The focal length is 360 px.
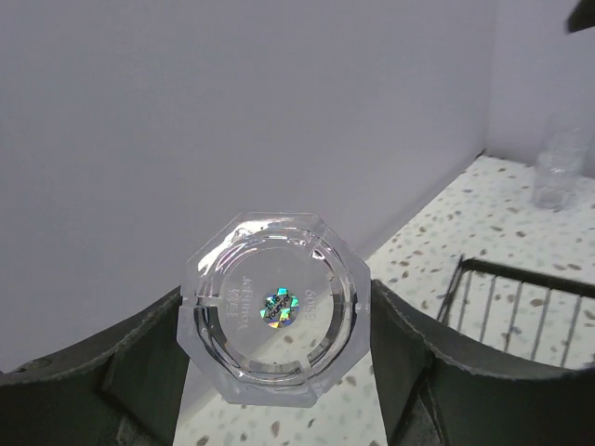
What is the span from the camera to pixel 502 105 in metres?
0.925

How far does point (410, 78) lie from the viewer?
0.695m

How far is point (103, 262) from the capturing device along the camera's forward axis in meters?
0.438

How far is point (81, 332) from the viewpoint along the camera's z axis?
0.450 metres

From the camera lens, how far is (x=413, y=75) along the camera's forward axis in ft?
2.285

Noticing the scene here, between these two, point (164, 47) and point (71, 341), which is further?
point (71, 341)

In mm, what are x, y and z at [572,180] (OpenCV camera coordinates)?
(542, -91, 722)

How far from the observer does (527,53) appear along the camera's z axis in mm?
821

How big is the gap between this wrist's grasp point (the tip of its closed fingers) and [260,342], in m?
0.036

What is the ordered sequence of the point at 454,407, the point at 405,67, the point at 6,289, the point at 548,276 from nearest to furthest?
the point at 454,407 → the point at 548,276 → the point at 6,289 → the point at 405,67

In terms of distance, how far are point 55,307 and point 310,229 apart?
0.427 m

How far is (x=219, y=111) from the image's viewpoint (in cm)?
46.6

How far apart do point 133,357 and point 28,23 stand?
369mm

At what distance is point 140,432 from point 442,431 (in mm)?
71

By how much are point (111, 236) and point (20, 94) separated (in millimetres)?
172

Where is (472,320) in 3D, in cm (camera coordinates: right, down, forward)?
(28.2, 15.7, 59.9)

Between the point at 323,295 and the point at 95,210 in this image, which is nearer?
the point at 323,295

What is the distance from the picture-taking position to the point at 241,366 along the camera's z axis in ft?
0.377

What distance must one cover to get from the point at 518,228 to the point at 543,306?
227mm

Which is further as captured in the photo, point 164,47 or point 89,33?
point 164,47

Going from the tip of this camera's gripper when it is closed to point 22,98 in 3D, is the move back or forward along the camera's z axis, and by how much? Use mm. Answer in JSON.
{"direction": "forward", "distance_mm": 182}

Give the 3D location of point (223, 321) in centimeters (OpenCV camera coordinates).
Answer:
(-2.6, 3.1, 11.7)

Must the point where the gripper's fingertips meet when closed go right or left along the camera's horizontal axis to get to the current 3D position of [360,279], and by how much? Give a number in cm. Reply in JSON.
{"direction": "right", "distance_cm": 2.7}

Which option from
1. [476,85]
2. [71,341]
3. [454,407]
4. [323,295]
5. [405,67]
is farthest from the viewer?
[476,85]

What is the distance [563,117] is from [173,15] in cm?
87.0

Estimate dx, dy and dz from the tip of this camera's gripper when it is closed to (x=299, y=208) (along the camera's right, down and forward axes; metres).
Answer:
(0.002, -0.054, 0.473)

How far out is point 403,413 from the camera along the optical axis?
9.1 centimetres
